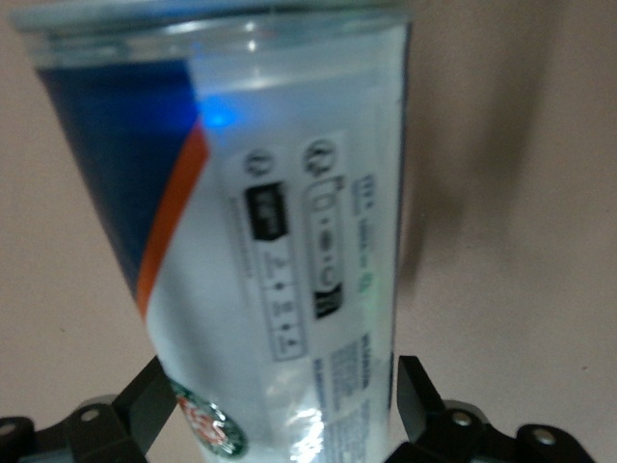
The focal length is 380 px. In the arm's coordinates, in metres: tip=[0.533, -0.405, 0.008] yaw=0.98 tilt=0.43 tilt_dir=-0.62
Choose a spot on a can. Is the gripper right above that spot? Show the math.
Can: pixel (232, 127)
Going straight down, the gripper lands at: (290, 347)
Error right in the image ≈ 0.000 m
Error up in the image ≈ 0.119 m
Image right, in the arm's axes = (cos(yaw), sin(yaw)) = (cos(0.98), sin(0.98)) = (0.557, 0.830)
Image up, in the arm's axes = (-sin(yaw), cos(yaw)) = (-0.830, 0.557)
Move = error right × image right + error up × image up = 0.000 × (0.557, 0.830) + 0.119 × (-0.830, 0.557) = (-0.099, 0.066) m
Goal = tip + move = (0.533, -0.405) + (-0.099, 0.066) = (0.434, -0.339) m
Length of the move = √((-0.099)² + 0.066²) = 0.119 m
Lined up (within 0.02 m)? 0.119 ≥ 0.02, so no
